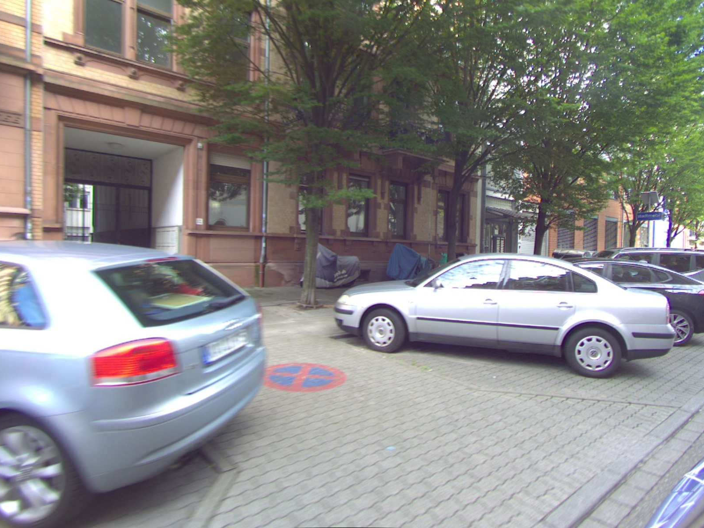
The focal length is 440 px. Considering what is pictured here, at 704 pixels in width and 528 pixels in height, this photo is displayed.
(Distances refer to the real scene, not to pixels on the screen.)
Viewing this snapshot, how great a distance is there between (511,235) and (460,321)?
59.7ft

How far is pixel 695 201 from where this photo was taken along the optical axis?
22.6m

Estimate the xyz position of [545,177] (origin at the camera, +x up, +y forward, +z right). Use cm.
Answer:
(320, 1684, 745)

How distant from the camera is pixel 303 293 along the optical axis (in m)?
9.66

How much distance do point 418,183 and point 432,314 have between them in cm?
1139

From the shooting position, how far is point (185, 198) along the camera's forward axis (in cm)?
1129

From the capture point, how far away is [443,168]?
58.2 ft

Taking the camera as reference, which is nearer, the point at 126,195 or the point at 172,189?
the point at 172,189

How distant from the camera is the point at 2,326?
2324 mm

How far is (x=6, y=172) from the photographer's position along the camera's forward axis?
8688 millimetres

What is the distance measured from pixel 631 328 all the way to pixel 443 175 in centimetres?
1333

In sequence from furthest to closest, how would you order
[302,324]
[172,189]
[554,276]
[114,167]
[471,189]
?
[471,189]
[114,167]
[172,189]
[302,324]
[554,276]

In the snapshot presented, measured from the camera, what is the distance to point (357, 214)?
64.0 feet

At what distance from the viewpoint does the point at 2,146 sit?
8.66 m

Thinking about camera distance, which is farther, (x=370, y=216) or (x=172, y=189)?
(x=370, y=216)

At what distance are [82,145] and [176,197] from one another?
293cm

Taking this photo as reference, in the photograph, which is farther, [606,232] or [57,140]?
[606,232]

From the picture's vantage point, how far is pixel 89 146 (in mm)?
12111

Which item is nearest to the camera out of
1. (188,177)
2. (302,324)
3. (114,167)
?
(302,324)

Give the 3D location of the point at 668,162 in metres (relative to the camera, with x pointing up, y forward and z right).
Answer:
(4.53, 20.36, 14.70)

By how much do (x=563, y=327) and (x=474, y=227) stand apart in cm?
1446

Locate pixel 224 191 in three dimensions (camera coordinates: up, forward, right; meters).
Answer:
(2.77, 17.36, -5.08)

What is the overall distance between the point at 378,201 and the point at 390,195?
27.5 inches
